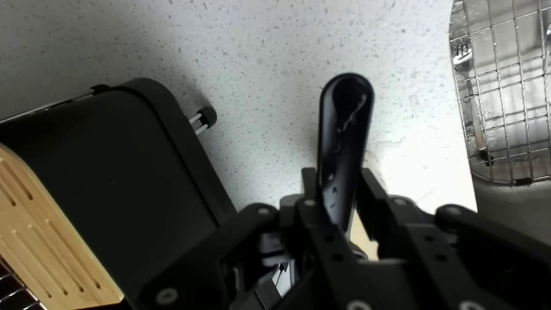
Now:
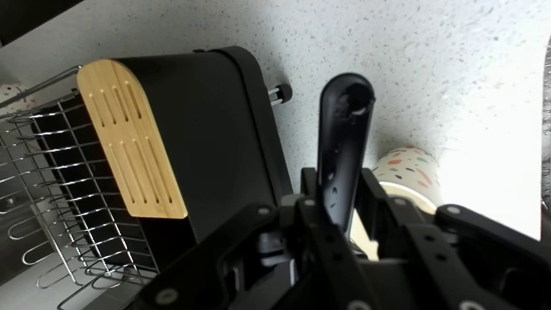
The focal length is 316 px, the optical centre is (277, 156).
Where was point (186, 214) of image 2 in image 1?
[122, 296]
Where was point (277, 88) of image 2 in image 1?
[199, 113]
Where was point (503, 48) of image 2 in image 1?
[411, 38]
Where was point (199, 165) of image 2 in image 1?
[125, 231]
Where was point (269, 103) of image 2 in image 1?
[193, 133]
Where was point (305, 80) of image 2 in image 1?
[228, 99]
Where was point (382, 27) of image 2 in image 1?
[295, 34]
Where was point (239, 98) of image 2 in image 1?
[157, 137]
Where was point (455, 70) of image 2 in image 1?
[372, 66]
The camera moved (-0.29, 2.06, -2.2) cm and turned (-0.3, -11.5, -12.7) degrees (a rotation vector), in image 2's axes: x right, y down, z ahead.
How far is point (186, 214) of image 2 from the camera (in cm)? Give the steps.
In image 1: (122, 296)
Lens distortion: small
Without the rotation = (122, 296) rotated by (0.3, 11.5, 12.7) degrees = (170, 255)
Parallax in y = 255 - 214 = 41 px
Pixels from centre = 255 - 156 = 99 px
Depth = (focal length * move down - pixels from centre * move ahead) / parallax = (316 * 2.06 - 99 * (-2.2)) / 41 = (650.96 - (-217.8)) / 41 = 868.76 / 41 = 21.2 cm
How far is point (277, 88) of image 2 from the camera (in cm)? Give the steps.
In image 1: (199, 113)
Lens distortion: small
Without the rotation = (199, 113) rotated by (0.3, 11.5, 12.7) degrees = (275, 104)
Parallax in y = 104 - 88 = 16 px
Pixels from centre = 104 - 156 = -52 px
Depth = (focal length * move down - pixels from centre * move ahead) / parallax = (316 * 2.06 - (-52) * (-2.2)) / 16 = (650.96 - 114.4) / 16 = 536.56 / 16 = 33.5 cm
